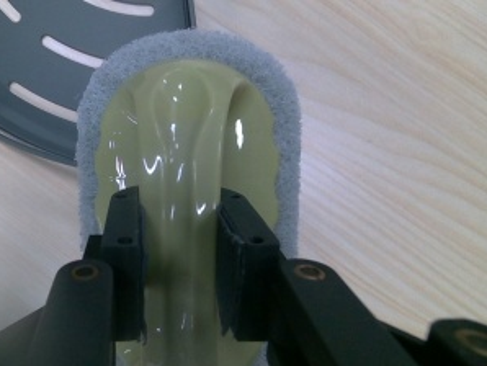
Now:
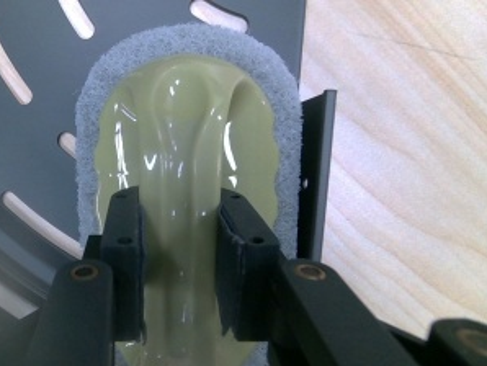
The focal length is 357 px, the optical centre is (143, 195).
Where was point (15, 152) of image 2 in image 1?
[14, 55]
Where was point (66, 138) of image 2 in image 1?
[46, 39]
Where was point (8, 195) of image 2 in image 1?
[13, 84]
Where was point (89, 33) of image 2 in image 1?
out of view
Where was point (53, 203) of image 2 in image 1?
[43, 84]
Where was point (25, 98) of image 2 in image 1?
[16, 18]
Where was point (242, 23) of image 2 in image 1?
out of view
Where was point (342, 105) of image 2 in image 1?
out of view
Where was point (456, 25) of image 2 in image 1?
out of view
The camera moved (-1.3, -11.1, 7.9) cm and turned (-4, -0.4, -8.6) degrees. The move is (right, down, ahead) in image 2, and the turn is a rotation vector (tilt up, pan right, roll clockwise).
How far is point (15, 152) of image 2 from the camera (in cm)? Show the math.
In image 1: (14, 55)
Lens distortion: small
Corrected for the turn = (14, 55) rotated by (4, 0.4, 8.6) degrees = (38, 7)
Shift in y = 7 - 152 = -145 px
Pixels from centre = 7 - 195 = -188 px
Depth = (focal length · move down - pixels from centre · move ahead) / shift = (357 · (-11.1) - (-188) · 7.9) / (-145) = (-3962.7 - (-1485.2)) / (-145) = -2477.5 / (-145) = 17.1 cm
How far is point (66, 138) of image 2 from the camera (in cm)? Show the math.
In image 1: (46, 39)
Lens distortion: small
Corrected for the turn = (46, 39) rotated by (4, 0.4, 8.6) degrees = (72, -5)
Shift in y = -5 - 138 = -143 px
Pixels from centre = -5 - 195 = -200 px
Depth = (focal length · move down - pixels from centre · move ahead) / shift = (357 · (-11.1) - (-200) · 7.9) / (-143) = (-3962.7 - (-1580)) / (-143) = -2382.7 / (-143) = 16.7 cm
